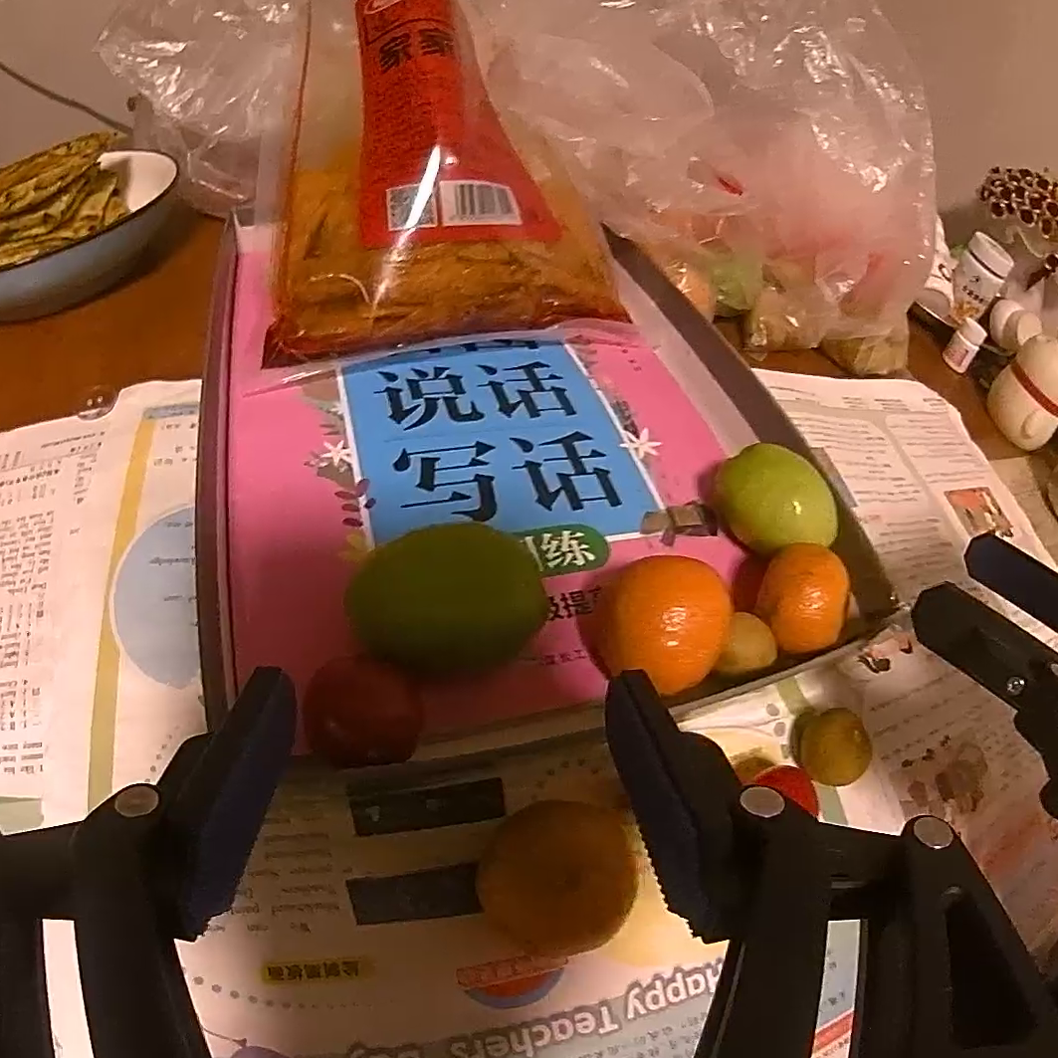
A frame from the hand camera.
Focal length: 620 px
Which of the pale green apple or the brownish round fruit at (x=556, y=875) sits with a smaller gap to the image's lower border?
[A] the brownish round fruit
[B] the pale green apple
A
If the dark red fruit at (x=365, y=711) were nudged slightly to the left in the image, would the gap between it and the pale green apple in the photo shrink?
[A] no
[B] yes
A
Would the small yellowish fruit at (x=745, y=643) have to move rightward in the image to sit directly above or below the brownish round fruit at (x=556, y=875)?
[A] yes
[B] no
B
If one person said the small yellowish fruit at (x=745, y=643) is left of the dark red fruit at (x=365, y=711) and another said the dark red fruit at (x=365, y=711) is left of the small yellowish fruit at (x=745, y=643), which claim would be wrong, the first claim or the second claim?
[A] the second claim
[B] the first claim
B
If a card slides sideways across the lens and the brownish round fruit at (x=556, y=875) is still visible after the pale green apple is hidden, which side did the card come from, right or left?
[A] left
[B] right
B
